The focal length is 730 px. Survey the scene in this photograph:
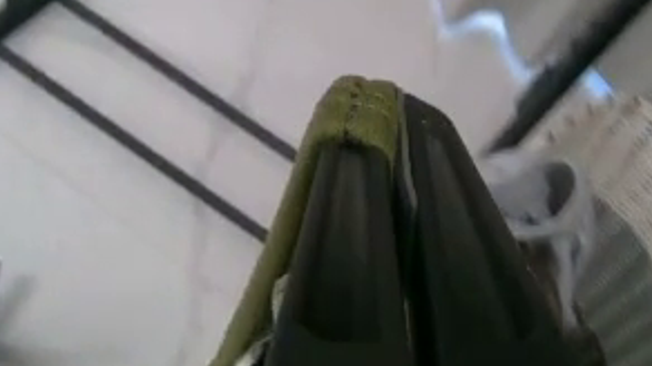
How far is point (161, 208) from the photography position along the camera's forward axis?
106.0 cm

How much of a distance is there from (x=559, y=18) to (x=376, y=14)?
331mm

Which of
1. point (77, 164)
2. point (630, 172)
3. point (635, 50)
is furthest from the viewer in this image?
point (635, 50)

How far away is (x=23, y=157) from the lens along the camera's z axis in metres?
1.037

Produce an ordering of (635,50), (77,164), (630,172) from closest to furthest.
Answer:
(630,172)
(77,164)
(635,50)

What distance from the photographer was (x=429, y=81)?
1307mm

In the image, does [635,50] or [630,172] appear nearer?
[630,172]

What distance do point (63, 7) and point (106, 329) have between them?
1.780ft

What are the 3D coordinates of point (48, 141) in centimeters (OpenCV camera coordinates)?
(-40.8, -6.2, 105.8)

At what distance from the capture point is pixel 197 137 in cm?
112.9

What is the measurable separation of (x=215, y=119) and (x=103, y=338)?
0.379 metres

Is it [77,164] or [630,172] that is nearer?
[630,172]

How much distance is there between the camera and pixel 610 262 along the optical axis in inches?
35.76

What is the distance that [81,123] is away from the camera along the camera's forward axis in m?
1.086

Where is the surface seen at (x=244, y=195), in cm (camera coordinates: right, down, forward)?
(-12.3, 1.7, 110.5)

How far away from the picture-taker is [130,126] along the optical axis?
3.643 ft

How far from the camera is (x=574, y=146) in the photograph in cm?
80.2

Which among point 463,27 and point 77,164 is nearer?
point 77,164

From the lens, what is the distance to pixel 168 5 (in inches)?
48.66

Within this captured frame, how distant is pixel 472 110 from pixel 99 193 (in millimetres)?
662

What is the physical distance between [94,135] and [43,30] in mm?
211

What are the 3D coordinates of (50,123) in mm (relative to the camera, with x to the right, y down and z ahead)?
(-411, -89, 1072)

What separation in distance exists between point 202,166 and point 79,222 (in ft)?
0.651
